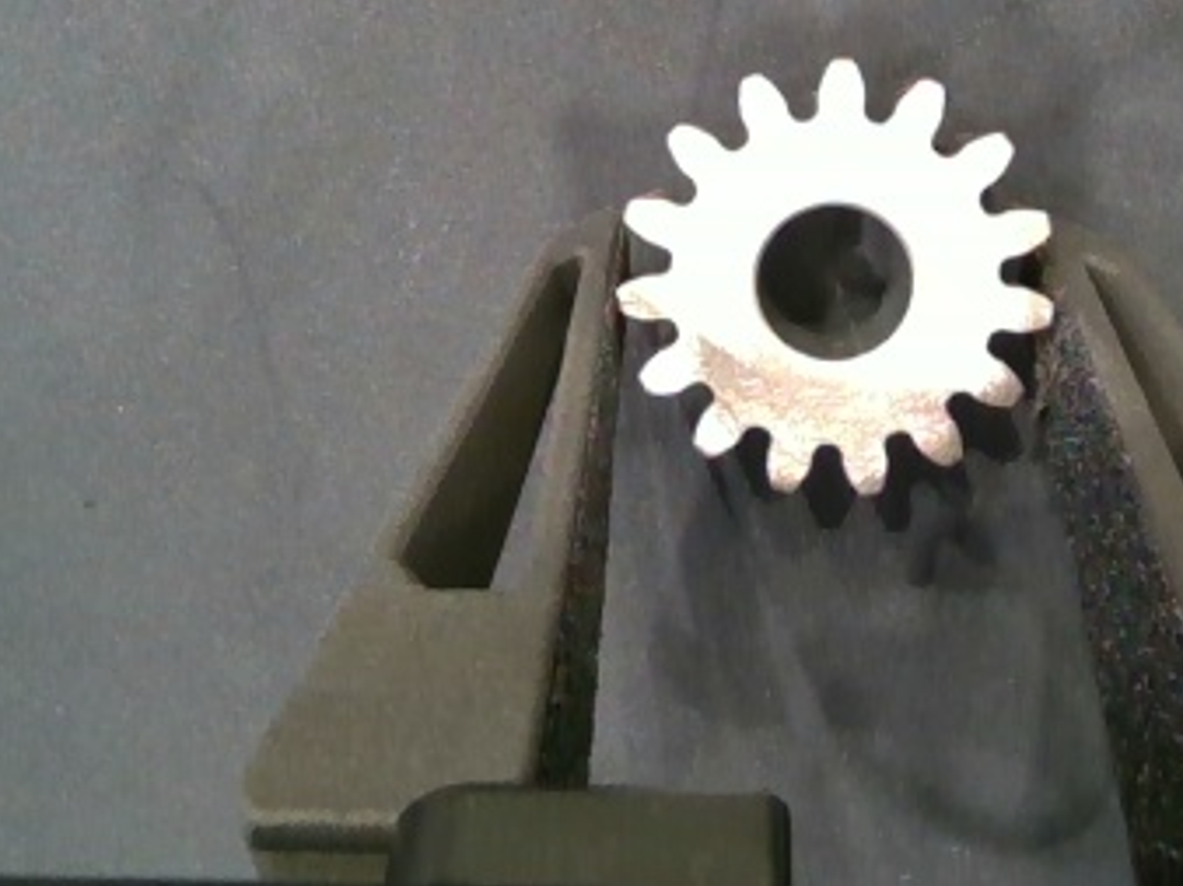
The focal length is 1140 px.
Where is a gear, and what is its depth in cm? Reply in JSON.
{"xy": [848, 390], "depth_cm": 11.7}
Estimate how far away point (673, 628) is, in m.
0.141
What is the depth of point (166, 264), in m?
0.138
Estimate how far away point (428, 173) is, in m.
0.135
